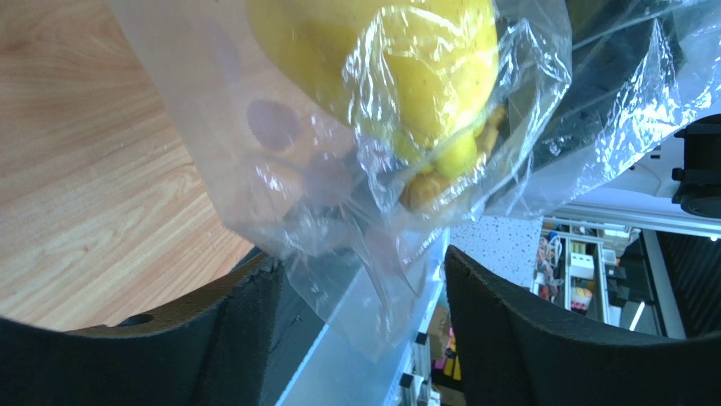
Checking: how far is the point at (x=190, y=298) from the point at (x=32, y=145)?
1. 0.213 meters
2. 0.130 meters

2.

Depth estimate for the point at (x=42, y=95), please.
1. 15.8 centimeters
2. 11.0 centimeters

1.

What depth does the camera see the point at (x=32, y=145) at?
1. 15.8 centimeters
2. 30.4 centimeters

1.

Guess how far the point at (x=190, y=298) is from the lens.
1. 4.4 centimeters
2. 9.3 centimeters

2.

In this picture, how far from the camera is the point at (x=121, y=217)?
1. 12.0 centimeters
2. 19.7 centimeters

2.

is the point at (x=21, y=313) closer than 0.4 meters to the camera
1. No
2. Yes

2.

